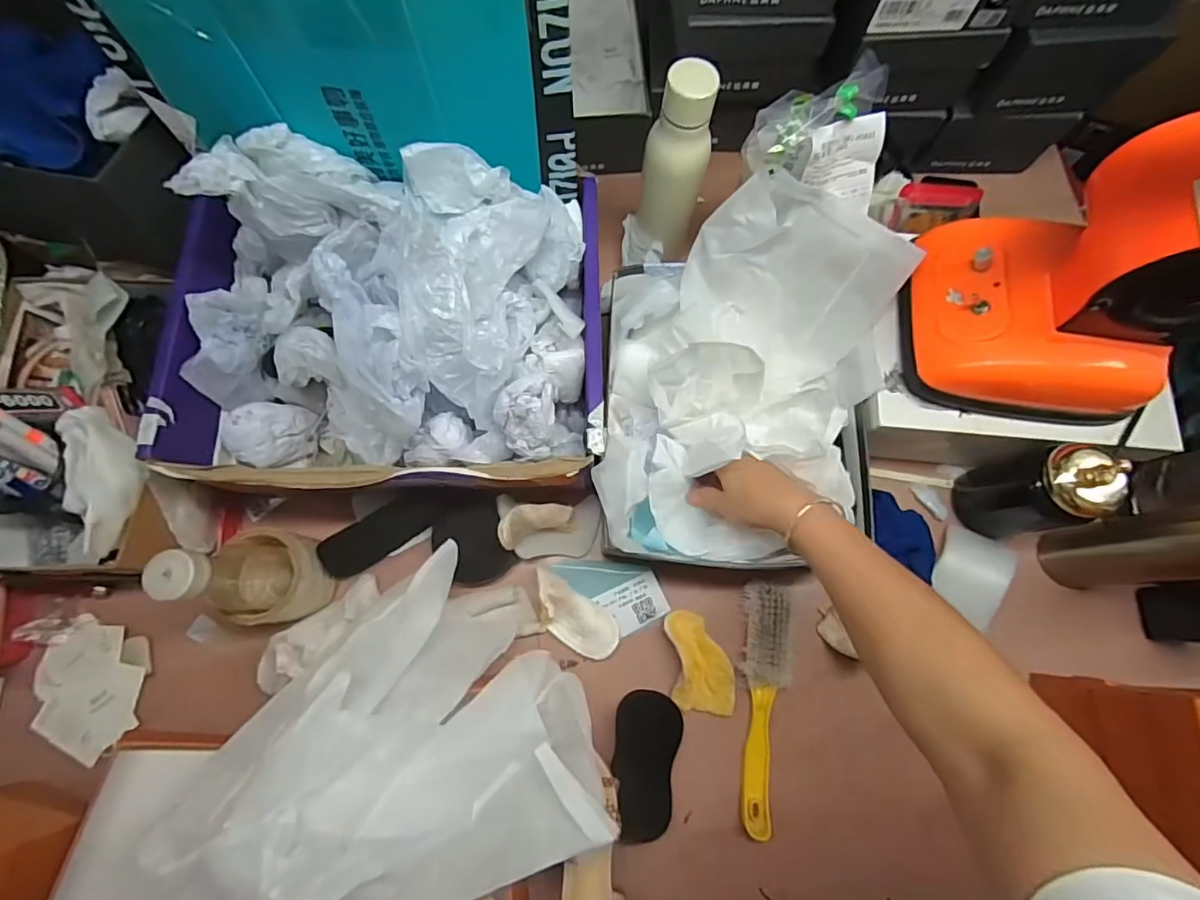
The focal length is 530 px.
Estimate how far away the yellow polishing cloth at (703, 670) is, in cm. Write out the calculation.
Opposite edges: (693, 612), (703, 713)
Real size parallel to the image plane: about 10.3 cm
Size in pixels = sqrt((703 - 693)^2 + (713 - 612)^2) = 101 px
Depth = focal length * real size / size in pixels = 530 * 10.3 / 101 = 54.0 cm
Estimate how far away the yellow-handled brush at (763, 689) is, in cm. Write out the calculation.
Opposite edges: (768, 583), (762, 843)
Real size parallel to the image plane: about 25.9 cm
Size in pixels = sqrt((768 - 762)^2 + (843 - 583)^2) = 260 px
Depth = focal length * real size / size in pixels = 530 * 25.9 / 260 = 52.8 cm
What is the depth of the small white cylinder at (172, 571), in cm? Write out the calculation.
Opposite edges: (141, 574), (211, 574)
Real size parallel to the image plane: about 5.4 cm
Size in pixels = 211 - 141 = 70 px
Depth = focal length * real size / size in pixels = 530 * 5.4 / 70 = 40.9 cm
